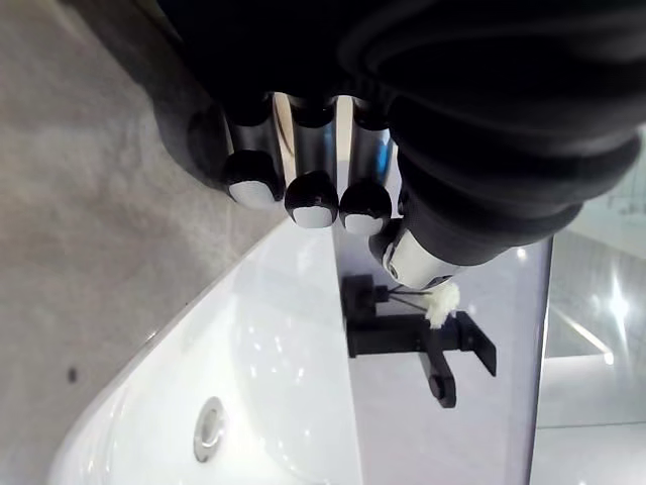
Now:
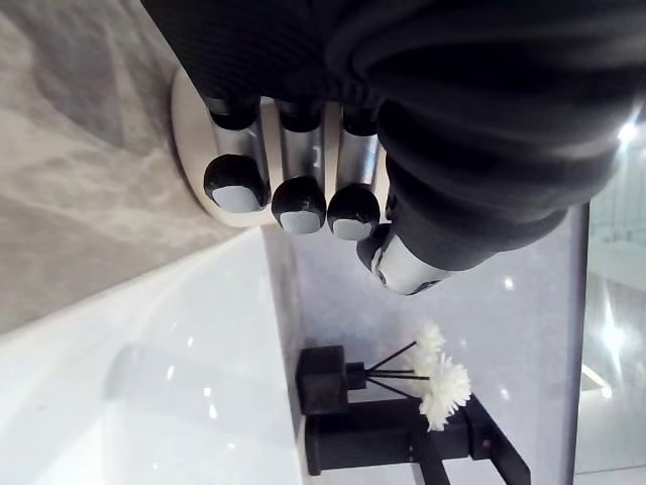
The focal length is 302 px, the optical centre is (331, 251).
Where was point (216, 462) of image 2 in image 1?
[296, 334]
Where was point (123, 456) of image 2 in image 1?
[245, 326]
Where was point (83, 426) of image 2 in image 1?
[227, 305]
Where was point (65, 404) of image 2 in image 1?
[222, 290]
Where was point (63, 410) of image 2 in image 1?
[221, 293]
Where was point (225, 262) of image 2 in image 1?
hidden
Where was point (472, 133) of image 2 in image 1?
on the gripper
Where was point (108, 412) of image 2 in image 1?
[238, 299]
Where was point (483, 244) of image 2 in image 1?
on the gripper
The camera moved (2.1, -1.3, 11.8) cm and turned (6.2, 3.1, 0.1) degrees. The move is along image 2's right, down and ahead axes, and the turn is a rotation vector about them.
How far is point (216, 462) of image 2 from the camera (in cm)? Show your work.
Match in image 1: (296, 334)
Lens distortion: small
Corrected for the turn = (296, 334) rotated by (-6.2, -3.1, -0.1) degrees = (278, 371)
Disparity in y = 371 − 462 = -91 px
Pixels from centre = 371 − 251 = 120 px
Depth = (focal length × move down − pixels from centre × move ahead) ÷ disparity = (302 × (-1.3) − 120 × 11.8) ÷ (-91) = (-392.6 − 1416) ÷ (-91) = -1808.6 ÷ (-91) = 19.9 cm
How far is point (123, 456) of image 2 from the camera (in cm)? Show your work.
Match in image 1: (245, 326)
Lens distortion: small
Corrected for the turn = (245, 326) rotated by (-6.2, -3.1, -0.1) degrees = (224, 364)
Disparity in x = 224 − 123 = 101 px
Pixels from centre = 224 − 331 = -107 px
Depth = (focal length × move right − pixels from centre × move ahead) ÷ disparity = (302 × 2.1 − (-107) × 11.8) ÷ 101 = (634.2 − (-1262.6)) ÷ 101 = 1896.8 ÷ 101 = 18.8 cm
